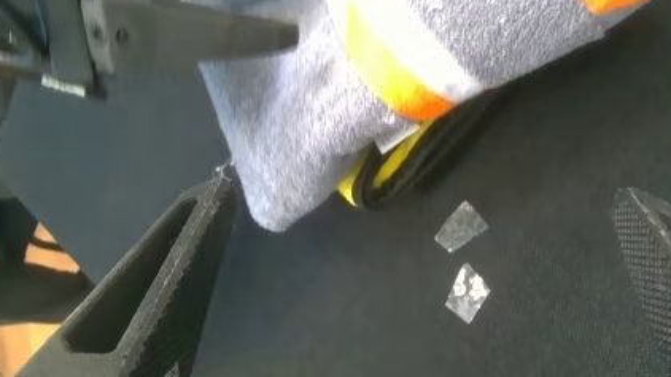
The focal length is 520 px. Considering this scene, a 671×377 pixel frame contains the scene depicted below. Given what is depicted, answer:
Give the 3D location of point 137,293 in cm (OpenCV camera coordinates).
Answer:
(-3.6, 1.9, 9.5)

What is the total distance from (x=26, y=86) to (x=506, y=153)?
21.86 inches

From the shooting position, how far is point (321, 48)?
9.57 inches

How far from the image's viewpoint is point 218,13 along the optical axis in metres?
0.197

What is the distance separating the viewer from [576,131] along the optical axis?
0.834 ft

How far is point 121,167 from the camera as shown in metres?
0.485

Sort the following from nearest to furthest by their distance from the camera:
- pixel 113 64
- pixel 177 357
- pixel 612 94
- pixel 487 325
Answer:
1. pixel 177 357
2. pixel 113 64
3. pixel 612 94
4. pixel 487 325

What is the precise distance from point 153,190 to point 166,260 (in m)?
0.374

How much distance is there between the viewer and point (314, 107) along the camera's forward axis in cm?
24.6

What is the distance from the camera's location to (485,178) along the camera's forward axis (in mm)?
281

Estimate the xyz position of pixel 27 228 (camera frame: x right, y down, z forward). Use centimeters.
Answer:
(-69.2, 9.2, 121.9)

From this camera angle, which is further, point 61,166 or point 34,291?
point 34,291

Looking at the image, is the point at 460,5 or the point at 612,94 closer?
the point at 460,5

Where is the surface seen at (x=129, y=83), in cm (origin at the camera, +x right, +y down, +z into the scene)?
(-18.5, -9.4, 49.1)

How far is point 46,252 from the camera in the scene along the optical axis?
133.6 centimetres

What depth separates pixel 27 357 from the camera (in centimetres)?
198.3

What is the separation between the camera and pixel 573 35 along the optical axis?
0.652 ft

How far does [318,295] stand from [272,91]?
14.2cm

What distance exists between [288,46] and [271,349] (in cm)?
22.8

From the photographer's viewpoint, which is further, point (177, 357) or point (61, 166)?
point (61, 166)

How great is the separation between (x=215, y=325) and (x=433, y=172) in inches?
8.28

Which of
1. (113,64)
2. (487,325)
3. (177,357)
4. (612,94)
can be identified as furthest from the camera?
(487,325)

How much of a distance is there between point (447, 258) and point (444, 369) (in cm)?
6.3
